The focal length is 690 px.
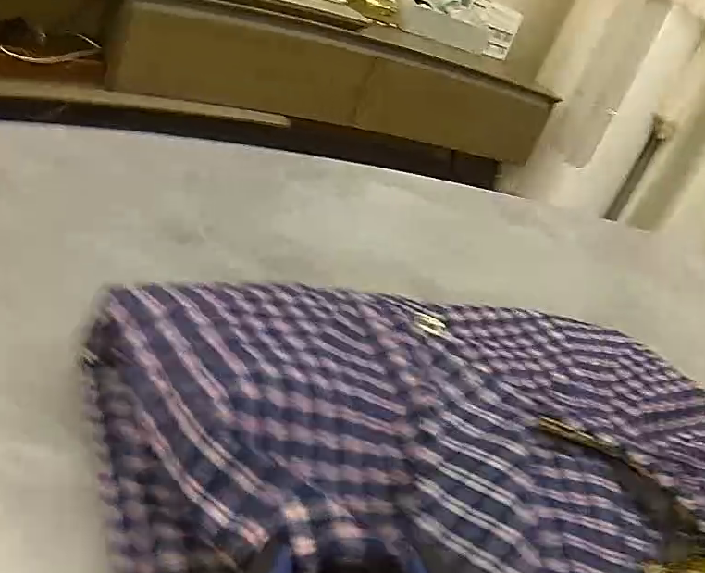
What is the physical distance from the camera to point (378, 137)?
177.7cm

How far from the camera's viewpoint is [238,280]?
14.93 inches

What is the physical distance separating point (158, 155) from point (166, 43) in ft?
3.168

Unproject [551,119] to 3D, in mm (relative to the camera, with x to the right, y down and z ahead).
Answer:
(553, -481, 1862)

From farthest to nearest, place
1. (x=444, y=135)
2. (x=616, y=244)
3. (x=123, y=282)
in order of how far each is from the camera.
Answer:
(x=444, y=135)
(x=616, y=244)
(x=123, y=282)

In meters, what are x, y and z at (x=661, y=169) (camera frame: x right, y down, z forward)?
(0.904, -0.372, 1.892)

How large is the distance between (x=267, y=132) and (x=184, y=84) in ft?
0.975

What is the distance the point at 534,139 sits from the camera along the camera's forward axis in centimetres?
182.3

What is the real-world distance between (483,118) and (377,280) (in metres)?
1.400

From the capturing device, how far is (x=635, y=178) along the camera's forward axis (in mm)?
1940

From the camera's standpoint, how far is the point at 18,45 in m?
1.326

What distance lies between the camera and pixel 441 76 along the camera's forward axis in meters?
1.611

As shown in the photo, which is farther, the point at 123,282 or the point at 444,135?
the point at 444,135

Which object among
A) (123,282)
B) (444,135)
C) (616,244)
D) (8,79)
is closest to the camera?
(123,282)

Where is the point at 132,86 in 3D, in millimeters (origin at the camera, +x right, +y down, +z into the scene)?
(-450, -430, 1361)

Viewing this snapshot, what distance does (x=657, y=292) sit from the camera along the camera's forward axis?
0.638 m

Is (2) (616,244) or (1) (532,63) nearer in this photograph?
(2) (616,244)

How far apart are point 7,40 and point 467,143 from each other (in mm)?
1141

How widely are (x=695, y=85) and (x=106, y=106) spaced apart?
1.554 meters

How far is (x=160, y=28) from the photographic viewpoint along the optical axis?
130.8cm

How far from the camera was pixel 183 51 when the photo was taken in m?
1.356

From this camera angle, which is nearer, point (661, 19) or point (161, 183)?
point (161, 183)

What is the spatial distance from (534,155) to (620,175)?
0.862ft
